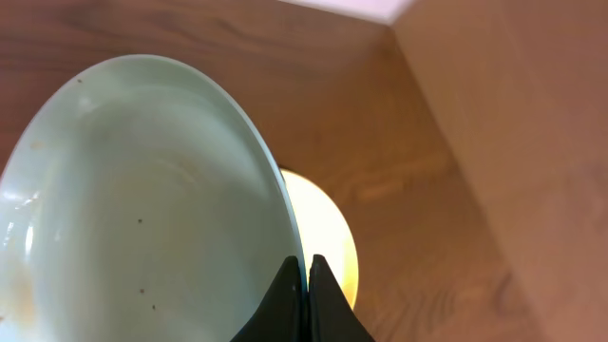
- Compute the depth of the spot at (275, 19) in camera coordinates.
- About 0.470 metres.
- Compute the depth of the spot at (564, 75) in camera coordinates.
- About 0.432 metres.
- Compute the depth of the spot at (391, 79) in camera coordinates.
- About 0.560 metres.
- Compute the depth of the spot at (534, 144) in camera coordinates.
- About 0.472 metres.
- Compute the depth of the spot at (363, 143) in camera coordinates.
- About 0.450 metres.
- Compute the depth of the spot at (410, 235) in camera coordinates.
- About 0.421 metres.
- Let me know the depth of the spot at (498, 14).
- About 0.484 metres.
